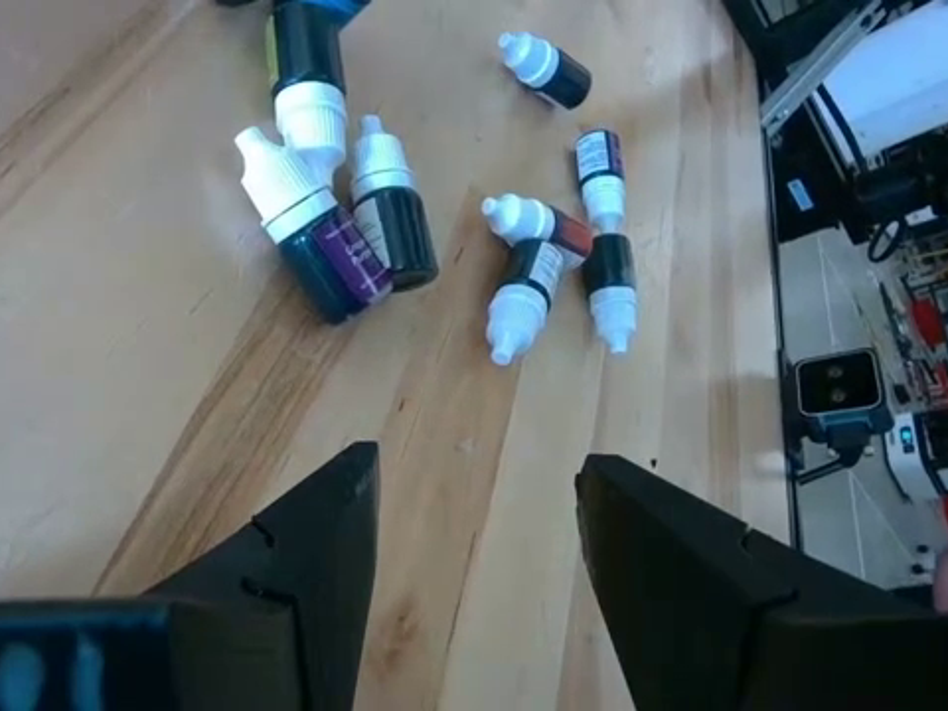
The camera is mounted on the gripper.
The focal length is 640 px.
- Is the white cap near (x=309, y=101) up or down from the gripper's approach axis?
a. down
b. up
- b
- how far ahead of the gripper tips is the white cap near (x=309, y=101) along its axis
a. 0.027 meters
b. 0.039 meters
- b
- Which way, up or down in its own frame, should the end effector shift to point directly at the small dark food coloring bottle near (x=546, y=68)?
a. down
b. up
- b
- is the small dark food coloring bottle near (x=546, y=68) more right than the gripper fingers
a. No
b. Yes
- b
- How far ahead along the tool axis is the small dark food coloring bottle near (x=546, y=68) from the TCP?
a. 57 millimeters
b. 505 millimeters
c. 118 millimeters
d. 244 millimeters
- c
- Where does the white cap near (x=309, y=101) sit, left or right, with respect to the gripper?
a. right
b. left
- b
